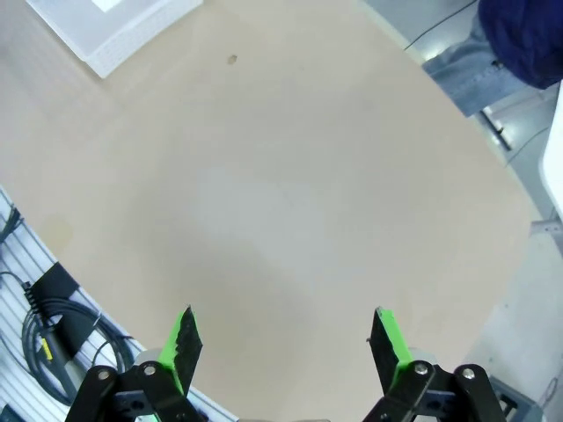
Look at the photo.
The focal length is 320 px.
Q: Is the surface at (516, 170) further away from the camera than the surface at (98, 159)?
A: Yes
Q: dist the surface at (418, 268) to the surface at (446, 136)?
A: 0.219 m
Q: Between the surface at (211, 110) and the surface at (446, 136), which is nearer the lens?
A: The surface at (211, 110)
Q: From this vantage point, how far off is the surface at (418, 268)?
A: 0.438 m
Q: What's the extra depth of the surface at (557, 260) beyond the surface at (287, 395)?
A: 1.145 m
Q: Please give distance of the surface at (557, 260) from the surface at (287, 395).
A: 2.118 m
